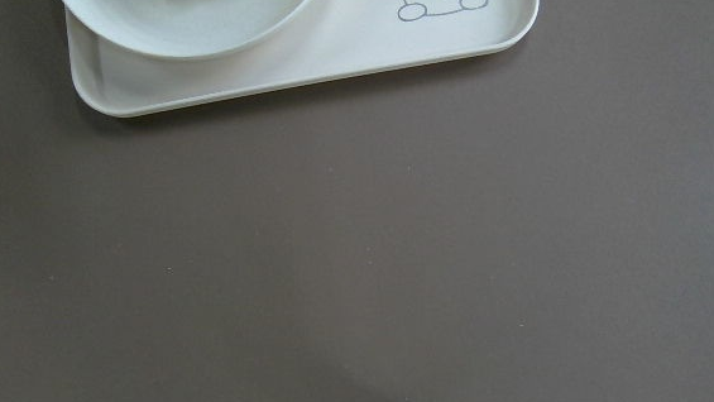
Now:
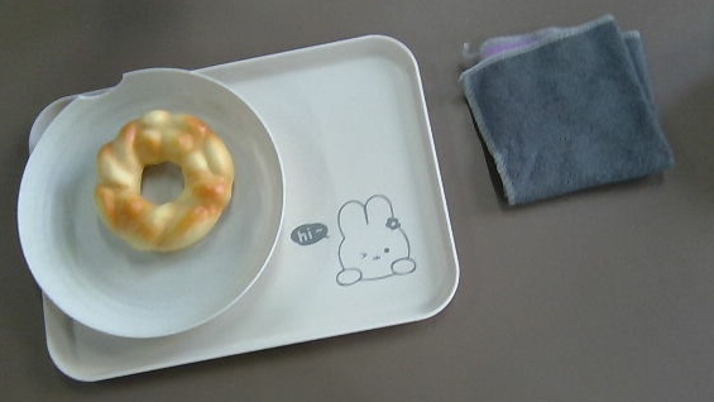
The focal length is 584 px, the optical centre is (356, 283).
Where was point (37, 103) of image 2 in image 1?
out of view
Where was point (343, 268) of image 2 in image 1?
[405, 3]
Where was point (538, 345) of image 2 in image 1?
[624, 86]
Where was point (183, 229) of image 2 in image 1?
out of view
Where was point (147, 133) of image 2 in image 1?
out of view
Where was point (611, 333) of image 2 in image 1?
[705, 73]
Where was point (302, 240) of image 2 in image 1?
out of view
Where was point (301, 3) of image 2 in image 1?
out of view
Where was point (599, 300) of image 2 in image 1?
[693, 38]
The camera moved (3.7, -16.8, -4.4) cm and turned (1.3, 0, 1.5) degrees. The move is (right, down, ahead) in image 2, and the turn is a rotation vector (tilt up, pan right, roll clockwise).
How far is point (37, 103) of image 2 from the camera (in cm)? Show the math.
Same point in image 1: out of view, so can't triangulate
Estimated depth ≈ 47.3 cm
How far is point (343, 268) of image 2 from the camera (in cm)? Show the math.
Same point in image 1: (405, 3)
Lens distortion: small
Corrected for the turn = (405, 3) rotated by (-1.3, 0, -1.5) degrees = (397, 18)
Disparity in y = 18 − 268 = -250 px
Pixels from centre = 18 − 283 = -265 px
Depth = (focal length × move down − pixels from centre × move ahead) / disparity = (584 × (-16.8) − (-265) × (-4.4)) / (-250) = (-9811.2 − 1166) / (-250) = -10977.2 / (-250) = 43.9 cm
